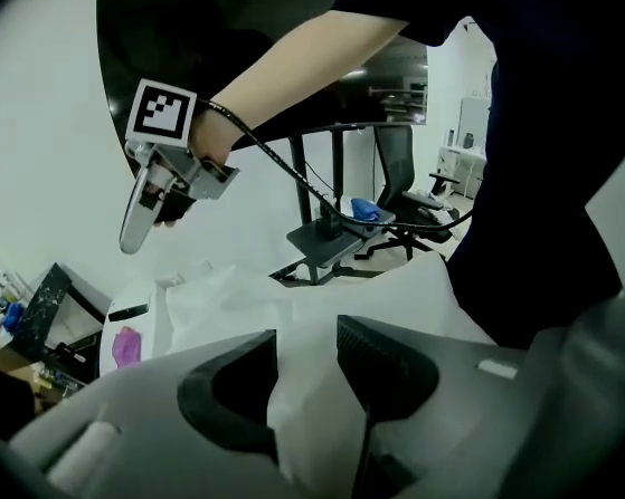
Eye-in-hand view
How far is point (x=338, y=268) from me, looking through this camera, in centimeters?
About 115.5 cm.
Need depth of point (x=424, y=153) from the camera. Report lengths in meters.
Looks like 1.430 m.
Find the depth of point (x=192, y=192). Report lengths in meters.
Depth: 0.181 m.
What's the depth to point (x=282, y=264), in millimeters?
Roughly 1191 mm from the viewpoint.
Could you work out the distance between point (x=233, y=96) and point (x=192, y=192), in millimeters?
Just about 139 mm.
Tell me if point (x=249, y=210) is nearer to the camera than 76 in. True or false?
True
